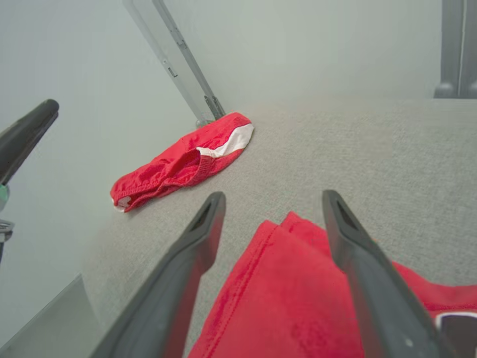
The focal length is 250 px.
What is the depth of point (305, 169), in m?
0.317
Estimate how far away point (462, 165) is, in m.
0.232
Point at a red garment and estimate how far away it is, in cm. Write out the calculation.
Location: (180, 162)
Opposite edges: (112, 203), (253, 126)
Apparent size = √((253 - 112)² + (203 - 126)²) = 161 px
True size ≈ 27.6 cm
Distance = focal length · true size / apparent size = 250 · 27.6 / 161 = 42.9 cm
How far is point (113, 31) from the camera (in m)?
0.760
